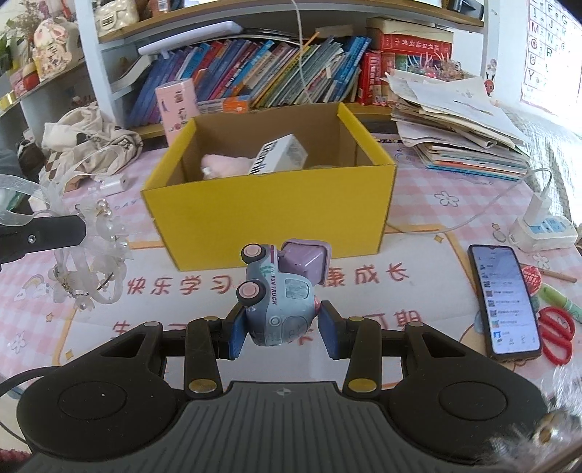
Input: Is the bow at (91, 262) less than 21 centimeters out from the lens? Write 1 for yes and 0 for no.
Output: 1
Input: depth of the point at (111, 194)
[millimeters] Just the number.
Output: 467
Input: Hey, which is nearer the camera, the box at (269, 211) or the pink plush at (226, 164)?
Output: box
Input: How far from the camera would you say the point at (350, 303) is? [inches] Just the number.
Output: 11
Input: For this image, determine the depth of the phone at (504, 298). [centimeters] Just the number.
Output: 23
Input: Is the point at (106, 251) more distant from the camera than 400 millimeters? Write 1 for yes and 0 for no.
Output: 0
